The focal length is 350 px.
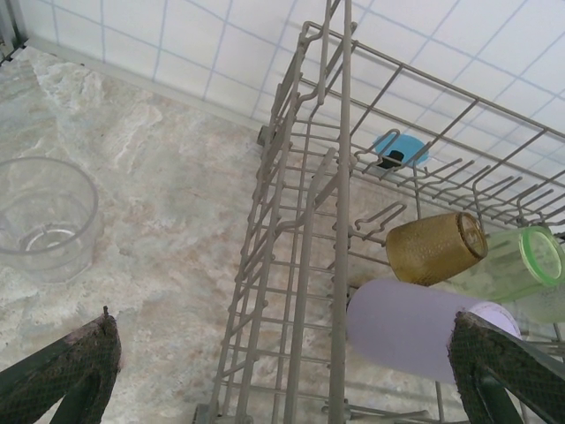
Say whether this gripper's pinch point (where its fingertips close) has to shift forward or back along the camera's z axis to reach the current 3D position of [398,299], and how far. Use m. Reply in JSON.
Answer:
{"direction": "forward", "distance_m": 0.196}

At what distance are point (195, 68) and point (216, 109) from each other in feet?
0.201

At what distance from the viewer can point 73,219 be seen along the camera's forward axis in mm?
335

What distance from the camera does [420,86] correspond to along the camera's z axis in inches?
17.65

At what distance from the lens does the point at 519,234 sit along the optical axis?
0.356 meters

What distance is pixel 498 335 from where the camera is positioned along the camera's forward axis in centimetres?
7.6

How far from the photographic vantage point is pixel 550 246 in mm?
365

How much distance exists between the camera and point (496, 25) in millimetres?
377

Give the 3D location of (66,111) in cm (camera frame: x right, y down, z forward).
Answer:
(-25.2, -11.9, 40.1)

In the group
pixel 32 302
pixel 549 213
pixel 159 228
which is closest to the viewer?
pixel 32 302

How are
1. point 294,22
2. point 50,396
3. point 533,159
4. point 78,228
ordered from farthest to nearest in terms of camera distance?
1. point 533,159
2. point 294,22
3. point 78,228
4. point 50,396

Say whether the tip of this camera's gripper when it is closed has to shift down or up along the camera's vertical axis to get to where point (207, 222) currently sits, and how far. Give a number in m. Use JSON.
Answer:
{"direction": "up", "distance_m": 0.023}

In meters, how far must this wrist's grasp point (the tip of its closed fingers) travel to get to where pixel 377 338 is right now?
0.231

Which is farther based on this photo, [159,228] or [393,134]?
[393,134]

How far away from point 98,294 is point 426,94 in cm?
45.2

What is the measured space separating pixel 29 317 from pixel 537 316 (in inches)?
21.45

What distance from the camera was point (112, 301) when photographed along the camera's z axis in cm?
31.5

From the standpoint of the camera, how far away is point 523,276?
0.345 meters

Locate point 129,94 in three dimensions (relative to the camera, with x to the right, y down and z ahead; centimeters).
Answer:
(-19.8, -15.4, 44.6)

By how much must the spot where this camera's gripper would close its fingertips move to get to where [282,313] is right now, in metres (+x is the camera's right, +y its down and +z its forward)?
(0.000, 0.072, 0.271)

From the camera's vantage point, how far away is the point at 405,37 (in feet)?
1.317

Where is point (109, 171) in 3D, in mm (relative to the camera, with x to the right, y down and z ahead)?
(-190, -46, 382)

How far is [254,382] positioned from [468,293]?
255 millimetres

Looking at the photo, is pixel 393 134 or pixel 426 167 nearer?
pixel 393 134

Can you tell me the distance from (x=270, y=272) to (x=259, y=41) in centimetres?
28.4

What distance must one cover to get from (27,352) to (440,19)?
512 mm

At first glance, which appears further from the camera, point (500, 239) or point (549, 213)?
point (549, 213)
